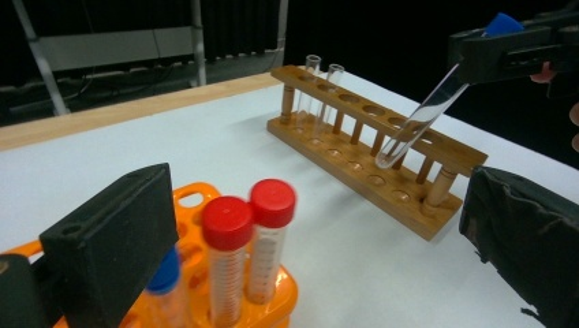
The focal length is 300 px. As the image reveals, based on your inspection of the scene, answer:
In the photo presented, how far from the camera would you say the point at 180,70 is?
213.6cm

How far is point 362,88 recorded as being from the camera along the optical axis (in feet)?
1.83

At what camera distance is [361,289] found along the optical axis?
0.23 meters

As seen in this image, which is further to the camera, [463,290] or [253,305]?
[463,290]

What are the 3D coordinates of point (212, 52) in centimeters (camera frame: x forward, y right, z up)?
(226.1, -59.1, 85.7)

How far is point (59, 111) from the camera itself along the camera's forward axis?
1.42 m

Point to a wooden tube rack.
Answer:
(377, 145)

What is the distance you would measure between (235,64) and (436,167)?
224.6 cm

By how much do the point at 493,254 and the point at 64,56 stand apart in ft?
5.83

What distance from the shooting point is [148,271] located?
73 mm

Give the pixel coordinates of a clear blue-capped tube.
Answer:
[437, 96]

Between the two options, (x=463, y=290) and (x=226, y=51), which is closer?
(x=463, y=290)

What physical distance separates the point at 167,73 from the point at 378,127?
2.11 meters

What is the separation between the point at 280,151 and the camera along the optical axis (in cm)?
36.9

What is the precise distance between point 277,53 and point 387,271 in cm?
265.3

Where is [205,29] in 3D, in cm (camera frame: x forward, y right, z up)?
(213.3, -60.8, 97.8)

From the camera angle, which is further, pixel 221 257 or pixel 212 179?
pixel 212 179

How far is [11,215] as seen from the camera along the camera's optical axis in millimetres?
251

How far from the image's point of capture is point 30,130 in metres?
0.38
